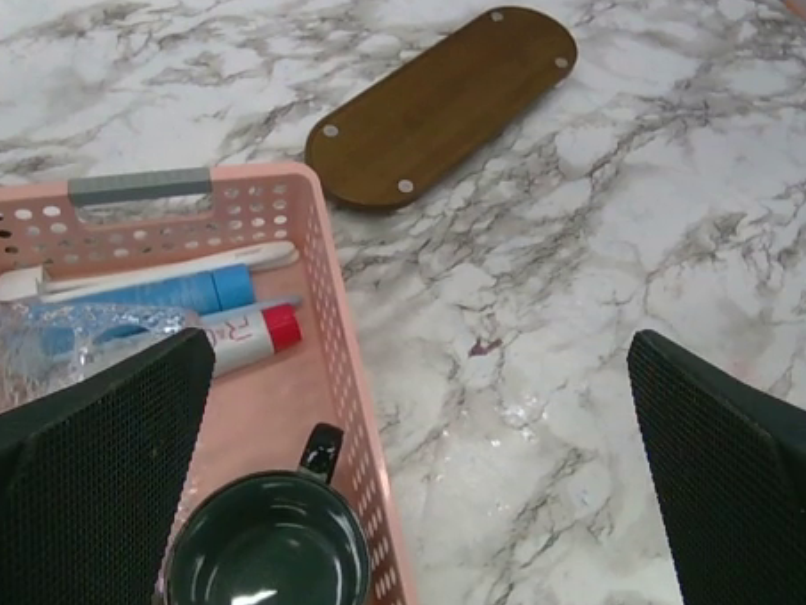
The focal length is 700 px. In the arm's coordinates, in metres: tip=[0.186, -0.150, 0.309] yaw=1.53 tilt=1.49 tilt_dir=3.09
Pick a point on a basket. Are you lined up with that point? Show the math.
Basket: pixel (330, 312)
Where the gripper would land if it went straight down: (352, 562)
Error right in the image ≈ -0.023 m
Error up in the image ≈ 0.149 m
Image right, in the arm's axes = (cos(yaw), sin(yaw)) = (cos(1.53), sin(1.53)) = (0.041, 0.999)
Image up, in the arm's axes = (-sin(yaw), cos(yaw)) = (-0.999, 0.041)
Move = error right × image right + error up × image up = -0.023 × (0.041, 0.999) + 0.149 × (-0.999, 0.041) = (-0.150, -0.017) m
Target = tip + move = (0.186, -0.150) + (-0.150, -0.017) = (0.036, -0.167) m
Length of the move = √((-0.150)² + (-0.017)²) = 0.151 m
Lined up (within 0.02 m)? 0.151 ≥ 0.02, so no
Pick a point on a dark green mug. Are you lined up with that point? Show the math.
Dark green mug: pixel (264, 579)
Where the gripper would land if it went straight down: (352, 562)
Error right in the image ≈ -0.040 m
Error up in the image ≈ -0.008 m
Image right, in the arm's axes = (cos(yaw), sin(yaw)) = (cos(1.53), sin(1.53)) = (0.041, 0.999)
Image up, in the arm's axes = (-sin(yaw), cos(yaw)) = (-0.999, 0.041)
Move = error right × image right + error up × image up = -0.040 × (0.041, 0.999) + (-0.008) × (-0.999, 0.041) = (0.006, -0.040) m
Target = tip + move = (0.186, -0.150) + (0.006, -0.040) = (0.192, -0.190) m
Length of the move = √(0.006² + (-0.040)²) = 0.040 m
Lined up (within 0.02 m)? 0.040 ≥ 0.02, so no
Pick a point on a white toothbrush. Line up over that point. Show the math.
White toothbrush: pixel (248, 257)
Where the gripper would land if it went straight down: (352, 562)
Error right in the image ≈ -0.083 m
Error up in the image ≈ 0.206 m
Image right, in the arm's axes = (cos(yaw), sin(yaw)) = (cos(1.53), sin(1.53)) = (0.041, 0.999)
Image up, in the arm's axes = (-sin(yaw), cos(yaw)) = (-0.999, 0.041)
Move = error right × image right + error up × image up = -0.083 × (0.041, 0.999) + 0.206 × (-0.999, 0.041) = (-0.209, -0.074) m
Target = tip + move = (0.186, -0.150) + (-0.209, -0.074) = (-0.023, -0.224) m
Length of the move = √((-0.209)² + (-0.074)²) = 0.222 m
Already lined up (within 0.02 m)? 0.222 ≥ 0.02, so no
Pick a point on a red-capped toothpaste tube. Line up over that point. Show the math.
Red-capped toothpaste tube: pixel (241, 335)
Where the gripper would land if it went straight down: (352, 562)
Error right in the image ≈ -0.076 m
Error up in the image ≈ 0.138 m
Image right, in the arm's axes = (cos(yaw), sin(yaw)) = (cos(1.53), sin(1.53)) = (0.041, 0.999)
Image up, in the arm's axes = (-sin(yaw), cos(yaw)) = (-0.999, 0.041)
Move = error right × image right + error up × image up = -0.076 × (0.041, 0.999) + 0.138 × (-0.999, 0.041) = (-0.141, -0.070) m
Target = tip + move = (0.186, -0.150) + (-0.141, -0.070) = (0.045, -0.220) m
Length of the move = √((-0.141)² + (-0.070)²) = 0.157 m
Already lined up (within 0.02 m)? 0.157 ≥ 0.02, so no
